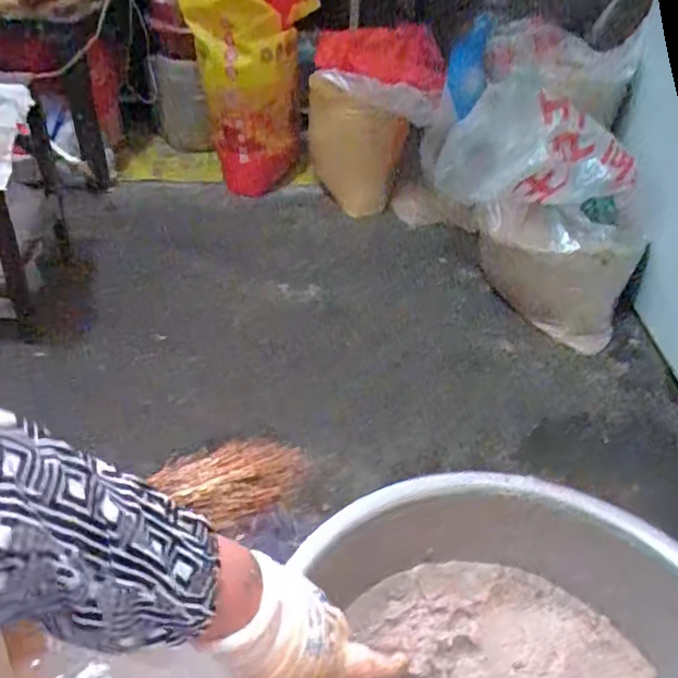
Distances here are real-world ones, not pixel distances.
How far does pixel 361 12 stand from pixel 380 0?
61 millimetres

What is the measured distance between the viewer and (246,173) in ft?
6.579

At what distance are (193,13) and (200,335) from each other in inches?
30.83

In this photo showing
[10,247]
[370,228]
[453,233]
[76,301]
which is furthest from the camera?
[370,228]

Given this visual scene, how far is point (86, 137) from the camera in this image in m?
1.784

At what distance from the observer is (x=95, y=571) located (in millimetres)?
297

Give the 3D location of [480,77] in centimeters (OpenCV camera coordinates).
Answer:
(32.4, -60.0, 146.2)

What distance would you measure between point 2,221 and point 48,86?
572 millimetres

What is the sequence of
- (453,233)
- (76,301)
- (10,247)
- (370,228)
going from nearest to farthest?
1. (10,247)
2. (76,301)
3. (453,233)
4. (370,228)

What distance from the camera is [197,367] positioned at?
1409 mm

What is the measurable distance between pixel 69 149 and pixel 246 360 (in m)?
0.923

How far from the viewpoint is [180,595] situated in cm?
32.6

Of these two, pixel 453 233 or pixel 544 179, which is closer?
pixel 544 179

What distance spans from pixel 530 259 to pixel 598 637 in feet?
3.010

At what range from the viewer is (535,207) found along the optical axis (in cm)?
135.6

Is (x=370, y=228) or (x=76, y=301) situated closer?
(x=76, y=301)

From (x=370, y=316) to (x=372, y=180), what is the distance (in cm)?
44.8

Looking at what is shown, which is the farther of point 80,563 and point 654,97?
point 654,97

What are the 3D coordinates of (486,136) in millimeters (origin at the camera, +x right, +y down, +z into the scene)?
(319, -437, 1373)

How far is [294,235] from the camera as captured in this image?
171.1cm

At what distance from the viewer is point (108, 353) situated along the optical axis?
1.385 meters

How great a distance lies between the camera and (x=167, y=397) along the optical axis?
4.644ft

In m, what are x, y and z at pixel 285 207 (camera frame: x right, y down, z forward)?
(-0.150, -0.364, 1.747)
